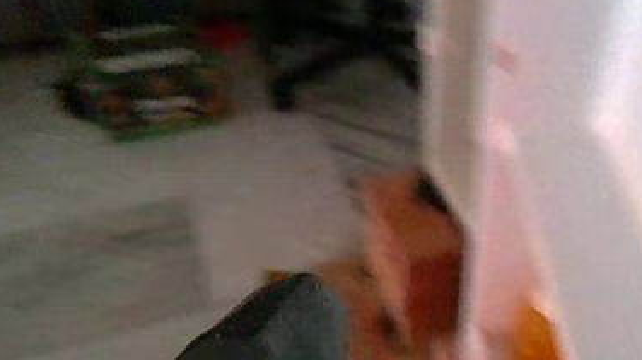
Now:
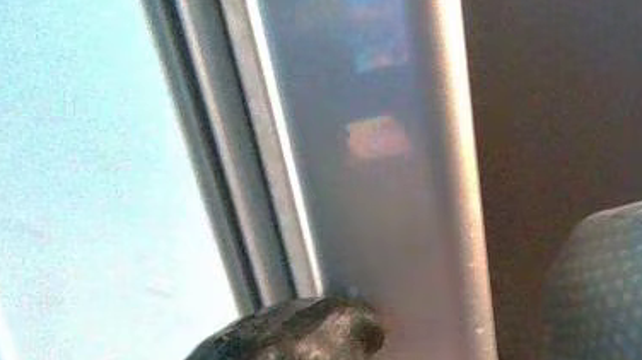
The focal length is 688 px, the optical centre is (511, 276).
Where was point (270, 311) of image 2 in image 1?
moved
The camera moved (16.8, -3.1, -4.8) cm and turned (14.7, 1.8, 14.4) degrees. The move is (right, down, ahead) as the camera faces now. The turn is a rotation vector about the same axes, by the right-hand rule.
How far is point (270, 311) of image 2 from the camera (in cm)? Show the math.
In image 1: it moved, so can't triangulate
Depth by eye ≈ 8.5 cm
